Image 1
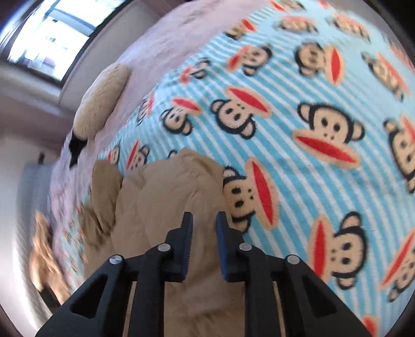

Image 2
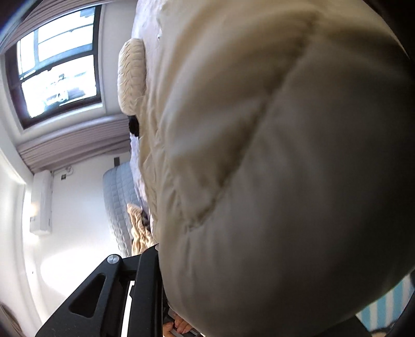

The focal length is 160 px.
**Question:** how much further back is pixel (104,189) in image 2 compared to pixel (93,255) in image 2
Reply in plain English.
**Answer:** Behind pixel (93,255) in image 2, at a greater camera distance, sits pixel (104,189) in image 2, by 314 mm.

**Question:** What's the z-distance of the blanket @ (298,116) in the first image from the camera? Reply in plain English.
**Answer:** In camera coordinates, the blanket @ (298,116) in the first image has a depth of 147 mm.

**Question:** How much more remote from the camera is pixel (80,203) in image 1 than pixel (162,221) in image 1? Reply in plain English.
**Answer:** The depth gap between pixel (162,221) in image 1 and the farther pixel (80,203) in image 1 is 273 mm.

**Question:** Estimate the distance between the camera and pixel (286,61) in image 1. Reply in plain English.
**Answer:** From where the picture was taken, pixel (286,61) in image 1 is about 153 mm away.

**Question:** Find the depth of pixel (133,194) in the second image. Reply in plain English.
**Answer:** Measured from the camera, pixel (133,194) in the second image is 1504 mm away.

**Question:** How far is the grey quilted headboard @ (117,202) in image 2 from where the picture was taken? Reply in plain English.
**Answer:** The grey quilted headboard @ (117,202) in image 2 lies at roughly 1480 mm from the camera.

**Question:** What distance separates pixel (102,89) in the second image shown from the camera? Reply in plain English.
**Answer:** The z-distance from the camera to pixel (102,89) in the second image shown is 1342 mm.

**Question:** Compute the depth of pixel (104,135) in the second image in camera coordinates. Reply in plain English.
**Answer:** The estimated depth of pixel (104,135) in the second image from the camera is 1730 mm.

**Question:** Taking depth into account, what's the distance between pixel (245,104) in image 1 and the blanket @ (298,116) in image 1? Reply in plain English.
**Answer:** In the real scene, pixel (245,104) in image 1 and the blanket @ (298,116) in image 1 are separated by 72 mm, point to point.

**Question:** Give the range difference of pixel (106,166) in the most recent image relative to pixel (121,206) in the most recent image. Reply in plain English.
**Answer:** Relative to the camera, pixel (106,166) in the most recent image is deeper than pixel (121,206) in the most recent image by 497 mm.

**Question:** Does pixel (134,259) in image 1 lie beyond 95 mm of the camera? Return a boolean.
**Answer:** false

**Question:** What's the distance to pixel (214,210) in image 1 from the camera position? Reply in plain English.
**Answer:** The photo places pixel (214,210) in image 1 at a depth of 147 mm.

